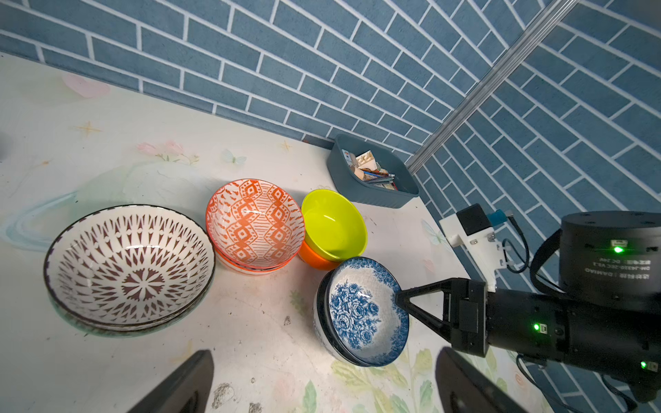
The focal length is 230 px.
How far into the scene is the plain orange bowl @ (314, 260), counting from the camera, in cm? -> roughly 33.3 cm
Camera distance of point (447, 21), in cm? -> roughly 49.7 cm
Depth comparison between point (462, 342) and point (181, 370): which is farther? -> point (462, 342)
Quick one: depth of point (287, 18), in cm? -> roughly 40.9 cm
